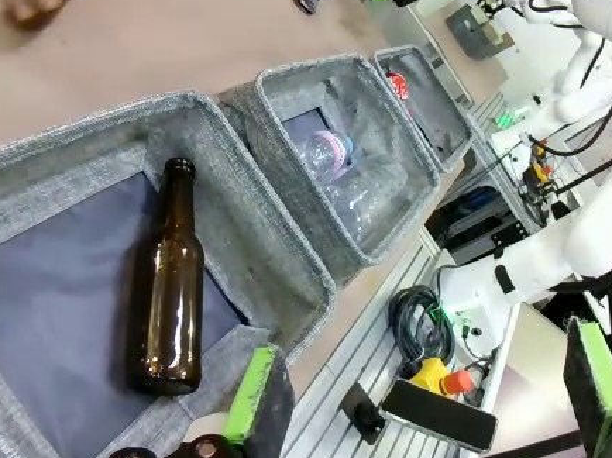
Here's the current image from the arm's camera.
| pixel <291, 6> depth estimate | 825 millimetres. |
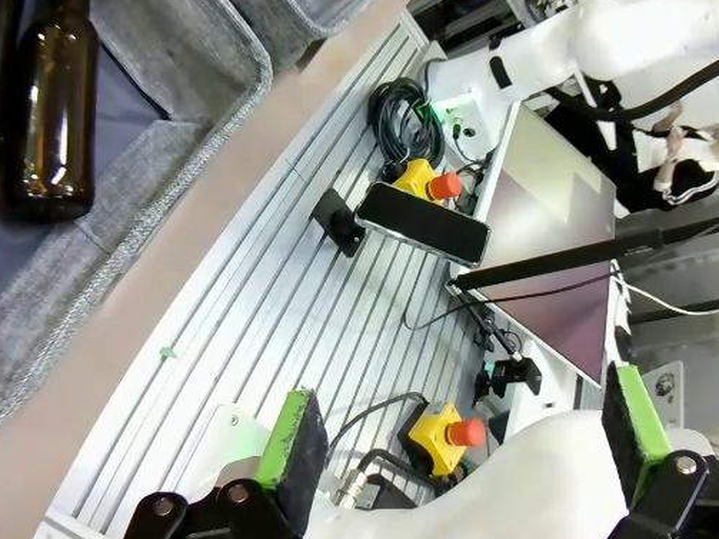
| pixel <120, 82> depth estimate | 318 millimetres. |
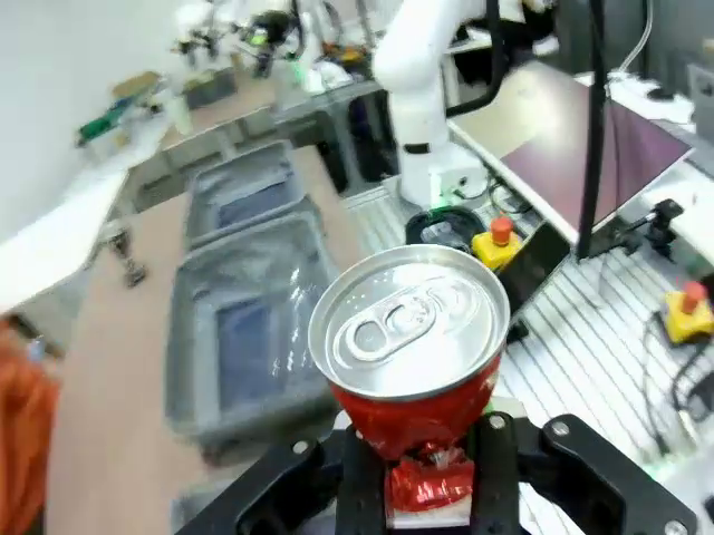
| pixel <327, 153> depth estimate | 2263 millimetres. |
